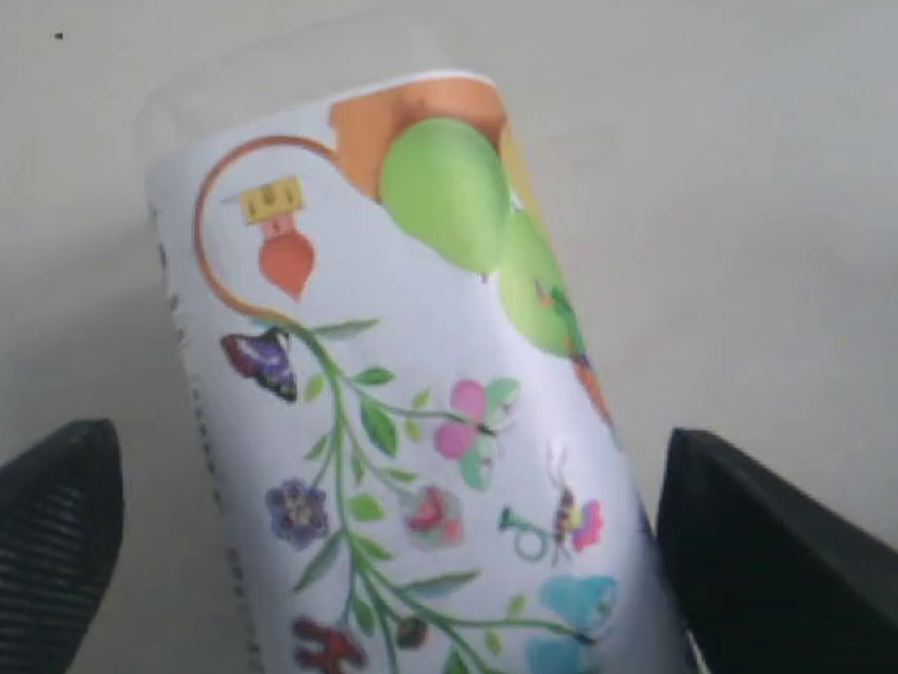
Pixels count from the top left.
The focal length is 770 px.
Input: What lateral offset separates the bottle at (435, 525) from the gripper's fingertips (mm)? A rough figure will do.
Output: right: 3
